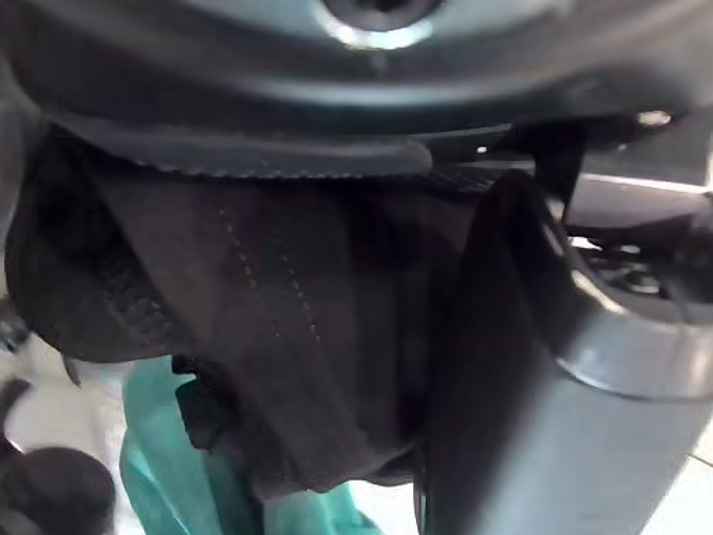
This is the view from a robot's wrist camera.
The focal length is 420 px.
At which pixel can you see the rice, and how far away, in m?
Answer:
Not found
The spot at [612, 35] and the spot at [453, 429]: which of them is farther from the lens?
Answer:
spot at [453, 429]
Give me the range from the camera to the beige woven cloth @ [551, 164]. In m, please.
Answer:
Not visible
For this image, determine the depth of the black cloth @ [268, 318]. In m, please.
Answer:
0.075
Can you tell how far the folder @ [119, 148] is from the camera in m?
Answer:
Folder not found
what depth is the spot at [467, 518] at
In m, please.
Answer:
0.065
